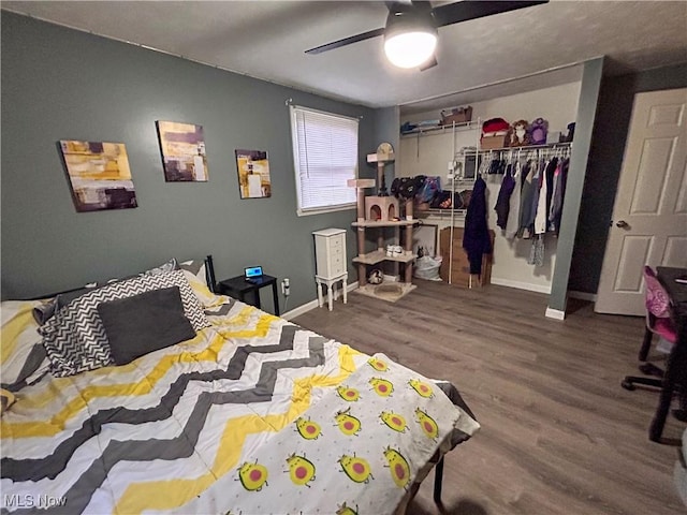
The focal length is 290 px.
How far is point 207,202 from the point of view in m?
2.45

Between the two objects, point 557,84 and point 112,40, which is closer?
point 112,40

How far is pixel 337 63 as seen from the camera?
7.75ft

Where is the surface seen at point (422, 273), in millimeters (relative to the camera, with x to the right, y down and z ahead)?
(1166, 230, 4328)

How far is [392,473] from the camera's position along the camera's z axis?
0.92 m

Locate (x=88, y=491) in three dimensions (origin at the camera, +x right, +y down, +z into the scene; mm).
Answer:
(-754, 694, 867)

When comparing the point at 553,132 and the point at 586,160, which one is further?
the point at 553,132

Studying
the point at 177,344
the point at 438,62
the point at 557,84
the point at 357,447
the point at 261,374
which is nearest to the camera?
the point at 357,447

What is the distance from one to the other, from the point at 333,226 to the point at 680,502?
10.7 feet

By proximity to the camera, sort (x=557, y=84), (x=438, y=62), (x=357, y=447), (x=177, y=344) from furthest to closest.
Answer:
(x=557, y=84) → (x=438, y=62) → (x=177, y=344) → (x=357, y=447)

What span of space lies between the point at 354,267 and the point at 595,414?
111 inches

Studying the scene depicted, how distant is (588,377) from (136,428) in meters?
2.77

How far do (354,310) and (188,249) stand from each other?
6.11 feet

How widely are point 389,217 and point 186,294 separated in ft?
8.97

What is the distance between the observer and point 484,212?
372 cm

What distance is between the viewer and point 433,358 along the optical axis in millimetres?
2436

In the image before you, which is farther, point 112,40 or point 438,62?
point 438,62

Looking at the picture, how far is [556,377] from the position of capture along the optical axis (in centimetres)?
215

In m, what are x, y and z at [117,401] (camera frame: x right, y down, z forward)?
(-0.97, 0.62, 1.26)

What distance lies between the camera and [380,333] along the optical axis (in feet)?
9.46

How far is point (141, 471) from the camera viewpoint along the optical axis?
0.92 metres

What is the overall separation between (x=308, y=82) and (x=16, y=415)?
299 cm

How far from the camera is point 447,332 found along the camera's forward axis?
9.34 ft
